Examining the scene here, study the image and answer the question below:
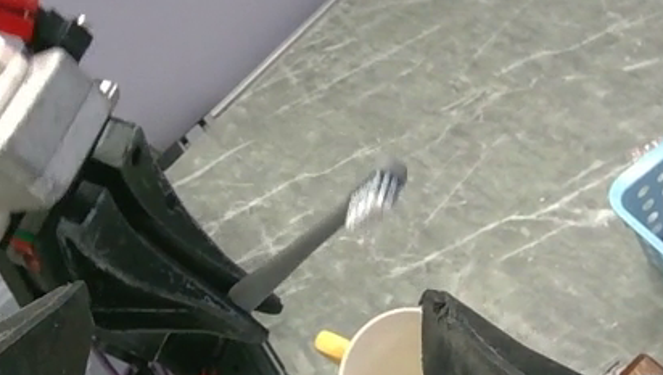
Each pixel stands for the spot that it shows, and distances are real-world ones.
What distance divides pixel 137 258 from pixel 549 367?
0.644 ft

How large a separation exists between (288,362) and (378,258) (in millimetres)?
116

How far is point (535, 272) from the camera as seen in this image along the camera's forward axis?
0.52 metres

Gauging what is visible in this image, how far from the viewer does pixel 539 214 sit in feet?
1.79

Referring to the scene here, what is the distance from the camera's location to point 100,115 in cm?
20.7

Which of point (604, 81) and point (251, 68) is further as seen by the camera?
point (251, 68)

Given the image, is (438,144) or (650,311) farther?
(438,144)

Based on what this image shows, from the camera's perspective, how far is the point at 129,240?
261mm

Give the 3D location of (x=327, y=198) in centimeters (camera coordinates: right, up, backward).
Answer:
(-0.5, -1.1, -65.4)

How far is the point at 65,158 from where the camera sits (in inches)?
7.66

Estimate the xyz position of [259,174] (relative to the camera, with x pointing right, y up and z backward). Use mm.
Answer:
(-74, 13, -711)

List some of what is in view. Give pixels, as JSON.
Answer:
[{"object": "toothbrush", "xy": [314, 240]}]

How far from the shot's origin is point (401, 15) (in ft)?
2.39

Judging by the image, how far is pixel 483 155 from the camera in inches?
23.46

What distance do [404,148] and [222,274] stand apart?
365mm

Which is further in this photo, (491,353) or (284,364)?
(284,364)

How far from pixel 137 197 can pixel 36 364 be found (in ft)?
0.51

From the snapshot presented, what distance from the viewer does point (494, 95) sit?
0.62 metres
